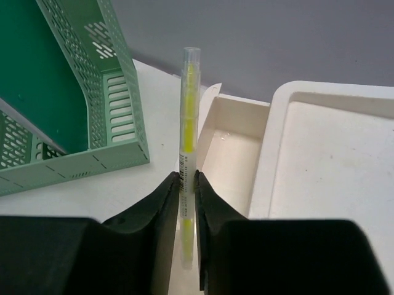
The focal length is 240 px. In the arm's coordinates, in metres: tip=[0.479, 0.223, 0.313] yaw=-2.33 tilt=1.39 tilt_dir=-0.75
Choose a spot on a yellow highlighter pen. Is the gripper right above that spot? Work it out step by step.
Yellow highlighter pen: pixel (189, 117)
Spot straight below the gripper: (187, 177)
Gap right in the image ≈ 0.005 m
Gap up in the image ≈ 0.018 m
Image right, in the arm's axes = (cos(yaw), sin(yaw)) = (cos(-2.33), sin(-2.33)) = (-0.688, -0.725)
Image up, in the arm's axes = (-sin(yaw), cos(yaw)) = (0.725, -0.688)
Move = gap right × image right + gap up × image up = 0.005 × (-0.688, -0.725) + 0.018 × (0.725, -0.688) = (0.010, -0.016) m
Goal = tip + move = (0.479, 0.223) + (0.010, -0.016) = (0.489, 0.207) m
Distance to move = √(0.010² + (-0.016)²) = 0.019 m
Lined up (within 0.02 m)? 0.019 < 0.02, so yes
